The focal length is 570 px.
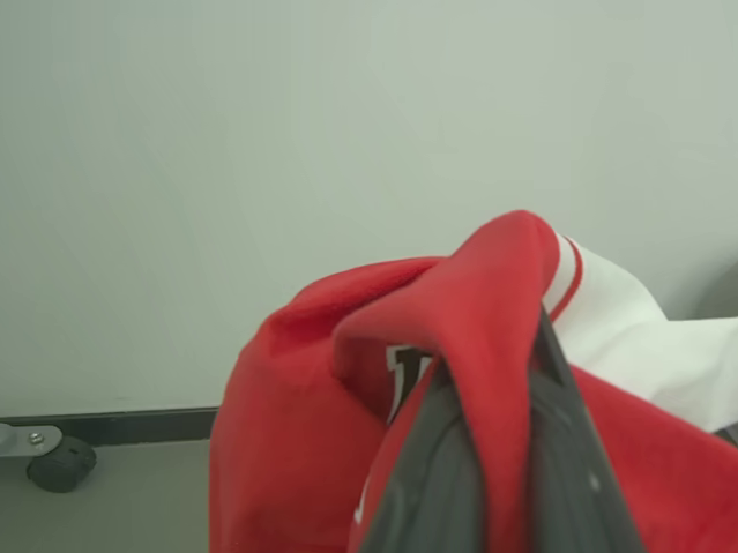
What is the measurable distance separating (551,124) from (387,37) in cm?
20.2

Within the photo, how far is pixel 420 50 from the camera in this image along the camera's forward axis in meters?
0.575

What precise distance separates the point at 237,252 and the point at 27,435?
31.8 centimetres

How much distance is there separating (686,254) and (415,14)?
477mm

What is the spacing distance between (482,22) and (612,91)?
0.171 m

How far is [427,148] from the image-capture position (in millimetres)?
624

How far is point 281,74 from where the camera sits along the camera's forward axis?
23.01 inches

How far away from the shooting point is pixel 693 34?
0.566 metres

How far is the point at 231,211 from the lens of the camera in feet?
2.140

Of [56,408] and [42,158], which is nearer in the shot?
[42,158]

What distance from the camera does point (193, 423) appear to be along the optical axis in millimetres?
779

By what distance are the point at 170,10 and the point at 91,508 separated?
543mm

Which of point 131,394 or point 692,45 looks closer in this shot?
point 692,45

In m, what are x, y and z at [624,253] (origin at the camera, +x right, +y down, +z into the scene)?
(0.335, -0.031, 0.694)

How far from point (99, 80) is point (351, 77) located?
231 mm

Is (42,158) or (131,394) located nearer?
(42,158)

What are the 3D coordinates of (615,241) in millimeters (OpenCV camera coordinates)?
(321, -46, 693)

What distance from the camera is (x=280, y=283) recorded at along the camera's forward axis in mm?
696

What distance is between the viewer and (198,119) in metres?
0.603

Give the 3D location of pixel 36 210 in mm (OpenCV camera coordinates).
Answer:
(-328, -66, 641)

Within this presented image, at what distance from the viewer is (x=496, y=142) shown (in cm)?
62.4
